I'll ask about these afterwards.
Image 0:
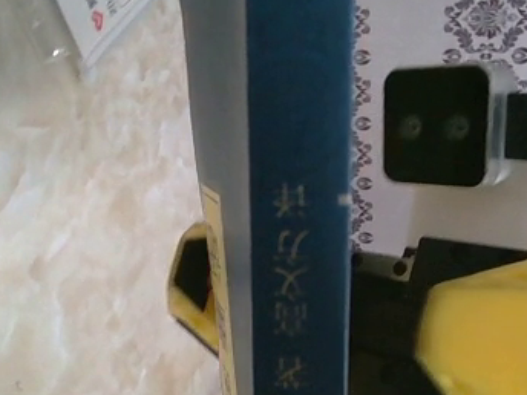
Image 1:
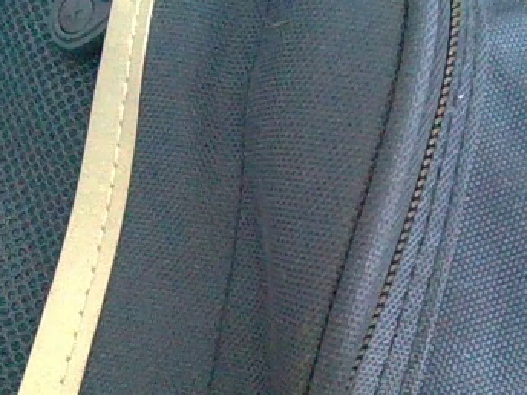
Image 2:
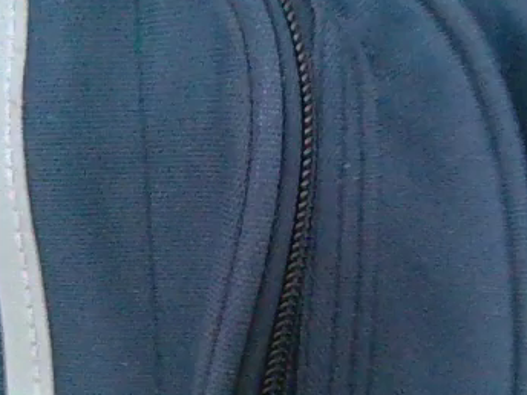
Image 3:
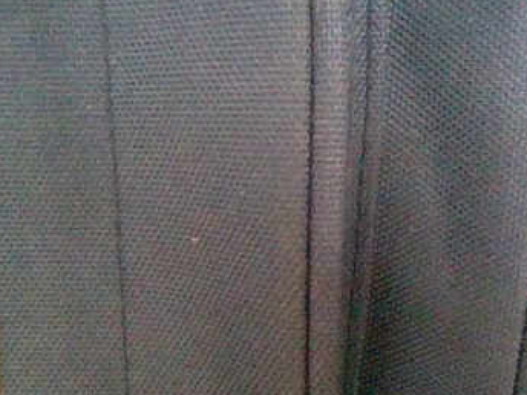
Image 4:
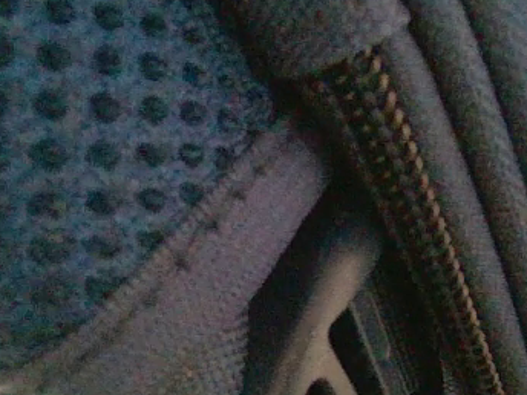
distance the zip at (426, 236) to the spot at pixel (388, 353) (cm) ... 1.5
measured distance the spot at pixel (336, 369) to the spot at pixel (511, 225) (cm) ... 2.7
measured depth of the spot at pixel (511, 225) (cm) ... 7.0
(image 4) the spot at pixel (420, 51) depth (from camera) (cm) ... 6.1
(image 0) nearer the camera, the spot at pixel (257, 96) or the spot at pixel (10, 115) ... spot at pixel (257, 96)
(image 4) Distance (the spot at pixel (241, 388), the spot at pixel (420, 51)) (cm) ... 3.9
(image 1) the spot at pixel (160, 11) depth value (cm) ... 12.7
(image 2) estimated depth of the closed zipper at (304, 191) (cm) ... 11.2
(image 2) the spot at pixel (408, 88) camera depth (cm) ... 12.2
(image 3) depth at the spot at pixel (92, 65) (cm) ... 9.9
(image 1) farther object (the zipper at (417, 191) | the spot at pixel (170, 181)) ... spot at pixel (170, 181)
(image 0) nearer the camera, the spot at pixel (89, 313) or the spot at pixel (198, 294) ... spot at pixel (198, 294)
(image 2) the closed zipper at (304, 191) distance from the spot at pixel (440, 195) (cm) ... 2.8
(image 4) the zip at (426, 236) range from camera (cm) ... 6.6
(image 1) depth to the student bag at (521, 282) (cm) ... 9.7
